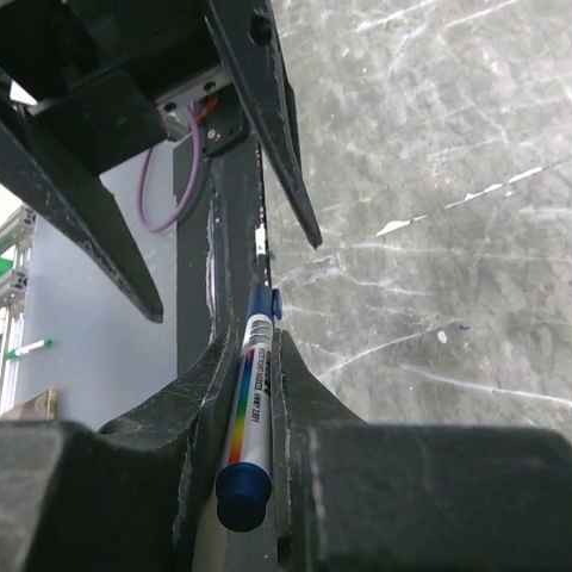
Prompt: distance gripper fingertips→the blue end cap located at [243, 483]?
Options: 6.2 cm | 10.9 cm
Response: 6.2 cm

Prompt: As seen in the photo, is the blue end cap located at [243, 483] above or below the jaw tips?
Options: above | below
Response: below

